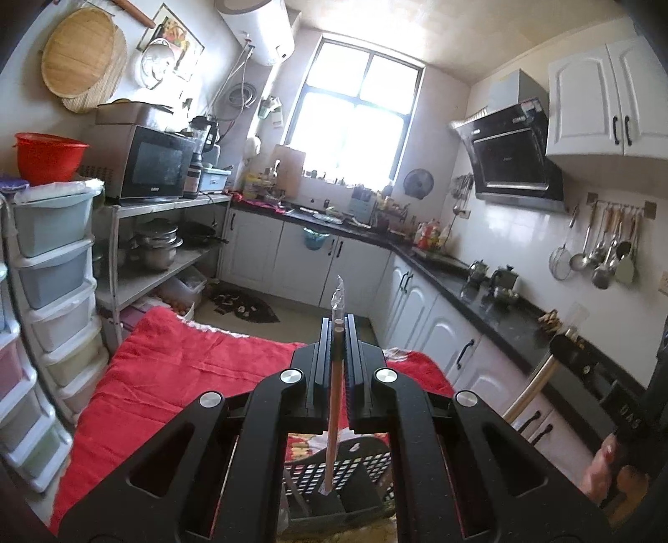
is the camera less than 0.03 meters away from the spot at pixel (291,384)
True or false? false
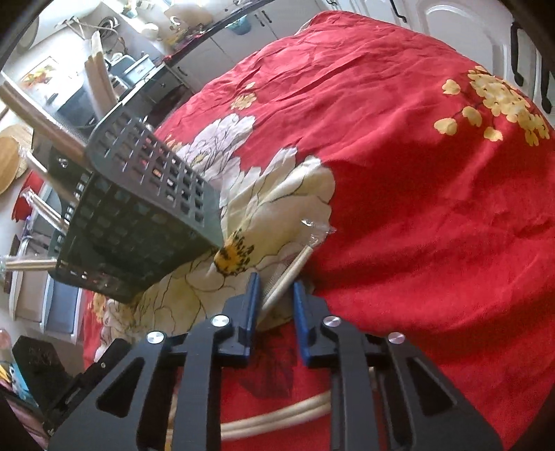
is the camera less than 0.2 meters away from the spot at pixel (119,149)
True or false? true
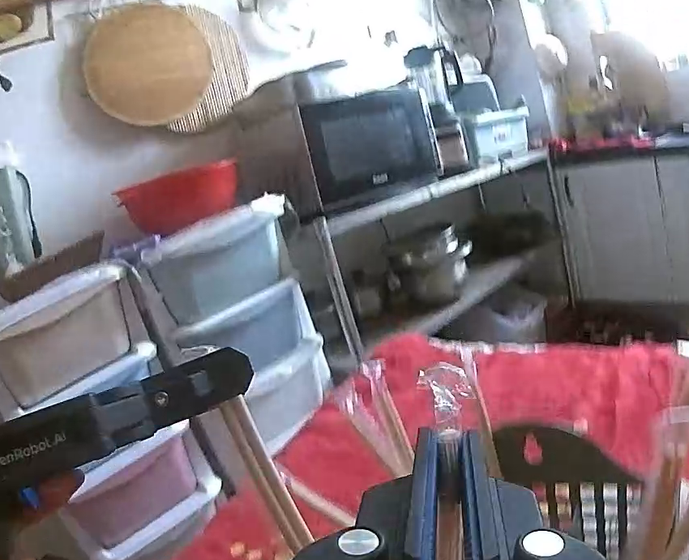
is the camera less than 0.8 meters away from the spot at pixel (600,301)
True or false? false
